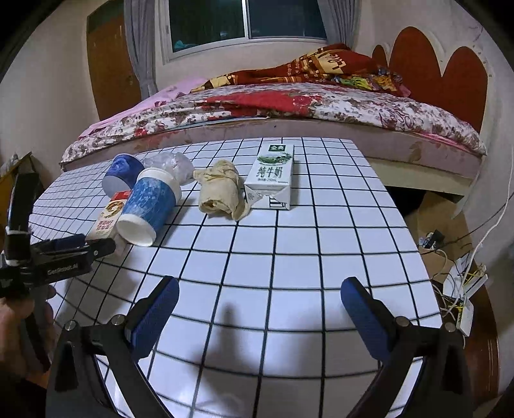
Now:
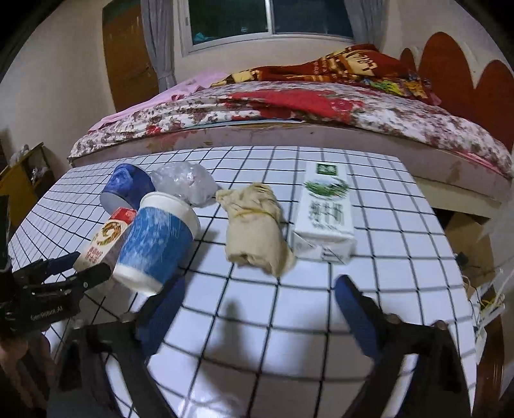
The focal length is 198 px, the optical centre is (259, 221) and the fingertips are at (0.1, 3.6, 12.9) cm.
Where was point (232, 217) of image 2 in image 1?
[203, 182]
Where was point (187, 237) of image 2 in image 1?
[172, 198]
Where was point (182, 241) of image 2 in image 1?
[168, 200]
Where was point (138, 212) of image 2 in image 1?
[136, 183]
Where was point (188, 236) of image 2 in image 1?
[172, 197]
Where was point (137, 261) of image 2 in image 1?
[136, 210]
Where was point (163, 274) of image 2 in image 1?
[154, 220]
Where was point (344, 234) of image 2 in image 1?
[281, 183]
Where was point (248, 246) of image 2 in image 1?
[213, 195]
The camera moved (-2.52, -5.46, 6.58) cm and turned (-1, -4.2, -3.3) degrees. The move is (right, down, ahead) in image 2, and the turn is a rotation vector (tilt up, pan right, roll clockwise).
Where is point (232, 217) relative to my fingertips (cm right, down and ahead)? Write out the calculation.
Match in image 1: (203, 182)
Lens distortion: small
Corrected for the turn = (203, 182) rotated by (1, 4.2, 3.3) degrees = (221, 176)
Shift in y = 176 − 217 = -41 px
Pixels from centre = 176 − 221 = -45 px
Depth = (focal length × move down − pixels from centre × move ahead) / shift = (198 × (-5.46) − (-45) × 6.58) / (-41) = (-1081.08 − (-296.1)) / (-41) = -784.98 / (-41) = 19.1 cm
Right of the camera = (x − centre x) × depth / focal length = (232 − 259) × 19.1 / 198 = -2.6 cm
Down from the camera = (y − centre y) × depth / focal length = (217 − 221) × 19.1 / 198 = -0.4 cm
Offset = (right, down, depth) − fingertips = (-2.6, -0.4, 19.1) − (0.1, 3.6, 12.9) = (-2.7, -4.0, 6.2) cm
Between the fingers? no
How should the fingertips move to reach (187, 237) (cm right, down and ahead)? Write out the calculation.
Match in image 1: (172, 198)
Lens distortion: too large to triangulate
Depth ≈ 17.5 cm
Right of the camera ≈ -6.6 cm
Down from the camera ≈ 1.5 cm
Offset = (right, down, depth) − fingertips = (-6.6, 1.5, 17.5) − (0.1, 3.6, 12.9) = (-6.7, -2.1, 4.6) cm
Between the fingers? no
